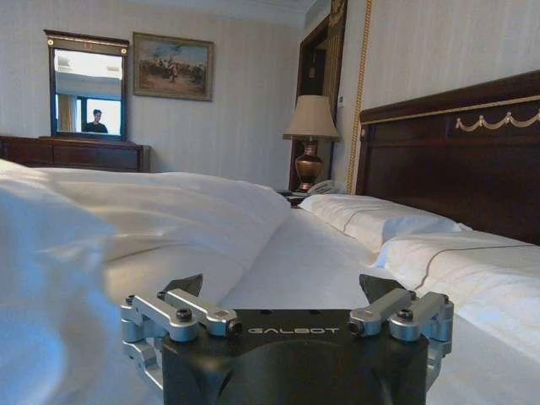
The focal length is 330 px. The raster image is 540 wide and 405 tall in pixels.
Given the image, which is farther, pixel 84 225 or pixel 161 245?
pixel 161 245

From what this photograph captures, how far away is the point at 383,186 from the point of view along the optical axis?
1873mm

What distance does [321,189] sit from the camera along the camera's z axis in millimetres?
2252

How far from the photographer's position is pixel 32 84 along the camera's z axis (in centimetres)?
317.9

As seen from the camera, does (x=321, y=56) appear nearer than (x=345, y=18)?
No

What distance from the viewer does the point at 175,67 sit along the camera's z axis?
341.1 cm

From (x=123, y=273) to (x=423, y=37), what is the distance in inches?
70.34

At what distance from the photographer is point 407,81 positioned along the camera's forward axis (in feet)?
5.729

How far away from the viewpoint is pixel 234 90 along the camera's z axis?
140.73 inches

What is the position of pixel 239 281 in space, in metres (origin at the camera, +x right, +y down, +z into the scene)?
(-0.065, 0.187, 0.798)

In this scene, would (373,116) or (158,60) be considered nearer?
(373,116)

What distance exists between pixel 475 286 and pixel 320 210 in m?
1.029

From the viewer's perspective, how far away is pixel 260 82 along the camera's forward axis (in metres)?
3.616

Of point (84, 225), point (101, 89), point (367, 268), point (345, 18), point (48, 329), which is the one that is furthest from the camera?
point (101, 89)

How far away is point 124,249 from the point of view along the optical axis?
1.619ft

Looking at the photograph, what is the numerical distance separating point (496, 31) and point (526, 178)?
1.928ft

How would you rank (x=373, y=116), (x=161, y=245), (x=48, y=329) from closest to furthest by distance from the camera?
(x=48, y=329), (x=161, y=245), (x=373, y=116)

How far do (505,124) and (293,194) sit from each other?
141.8 centimetres

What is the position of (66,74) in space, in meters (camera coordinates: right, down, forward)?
(-1.952, -1.265, 3.197)

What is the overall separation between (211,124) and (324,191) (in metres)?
1.849

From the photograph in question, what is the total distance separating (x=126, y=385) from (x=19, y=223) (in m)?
0.208

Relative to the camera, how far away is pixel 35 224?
1.039 feet

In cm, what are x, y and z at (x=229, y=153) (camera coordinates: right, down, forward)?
(-41.1, -56.6, 367.3)
